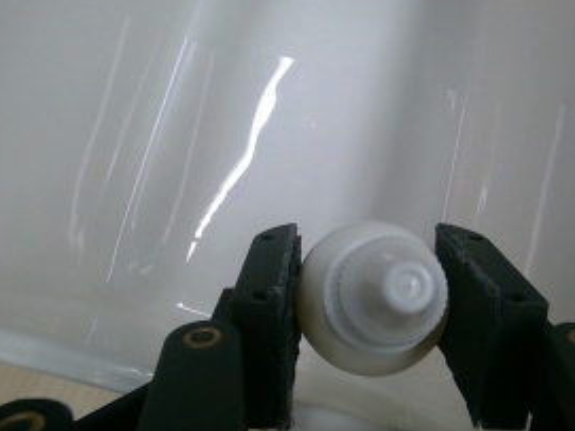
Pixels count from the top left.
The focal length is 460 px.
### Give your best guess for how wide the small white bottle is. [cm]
approx. 2.7 centimetres

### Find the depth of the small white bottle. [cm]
approx. 8.1 centimetres

